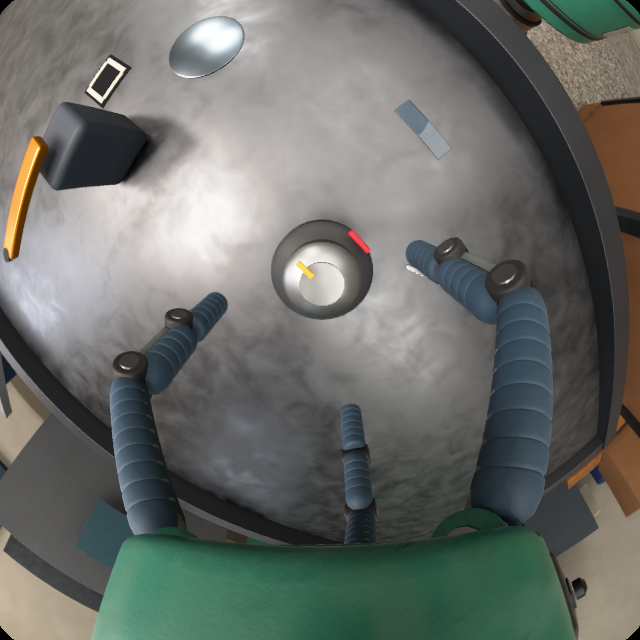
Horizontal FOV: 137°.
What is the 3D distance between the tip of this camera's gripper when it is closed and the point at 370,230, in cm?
16.9

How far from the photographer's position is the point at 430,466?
489 millimetres

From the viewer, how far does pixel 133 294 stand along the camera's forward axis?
321 millimetres

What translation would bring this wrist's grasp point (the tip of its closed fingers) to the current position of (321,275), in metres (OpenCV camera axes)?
(-0.004, -0.047, 0.074)

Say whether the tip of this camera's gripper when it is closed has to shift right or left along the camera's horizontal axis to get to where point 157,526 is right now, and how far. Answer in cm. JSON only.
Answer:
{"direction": "left", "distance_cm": 4.3}

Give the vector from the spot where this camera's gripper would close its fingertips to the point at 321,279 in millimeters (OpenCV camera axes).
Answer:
(-4, -44, 76)

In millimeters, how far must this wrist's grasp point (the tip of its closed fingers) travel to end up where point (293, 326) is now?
178

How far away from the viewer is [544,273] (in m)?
0.298

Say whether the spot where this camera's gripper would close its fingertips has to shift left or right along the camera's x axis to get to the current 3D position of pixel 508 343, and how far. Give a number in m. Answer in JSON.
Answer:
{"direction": "right", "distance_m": 0.039}

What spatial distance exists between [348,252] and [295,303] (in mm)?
72

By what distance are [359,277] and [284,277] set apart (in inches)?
2.83

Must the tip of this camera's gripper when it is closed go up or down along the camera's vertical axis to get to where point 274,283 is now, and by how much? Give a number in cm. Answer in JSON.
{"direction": "up", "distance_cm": 4.6}

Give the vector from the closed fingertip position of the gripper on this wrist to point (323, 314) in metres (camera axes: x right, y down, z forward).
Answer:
(-0.002, -0.012, 0.100)

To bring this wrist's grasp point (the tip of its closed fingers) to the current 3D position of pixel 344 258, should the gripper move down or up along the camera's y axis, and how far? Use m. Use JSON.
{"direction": "up", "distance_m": 0.063}

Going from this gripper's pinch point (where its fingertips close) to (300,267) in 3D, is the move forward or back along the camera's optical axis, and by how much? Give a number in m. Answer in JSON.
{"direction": "forward", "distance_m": 0.067}

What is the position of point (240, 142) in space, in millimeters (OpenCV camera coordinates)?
(-88, -196, 241)

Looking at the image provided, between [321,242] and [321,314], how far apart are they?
7.2cm

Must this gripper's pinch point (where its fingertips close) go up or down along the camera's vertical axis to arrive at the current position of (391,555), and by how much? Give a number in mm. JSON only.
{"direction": "down", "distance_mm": 18}

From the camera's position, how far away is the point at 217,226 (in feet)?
0.932

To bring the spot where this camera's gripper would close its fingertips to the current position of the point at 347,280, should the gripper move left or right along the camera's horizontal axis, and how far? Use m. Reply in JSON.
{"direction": "right", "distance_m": 0.021}
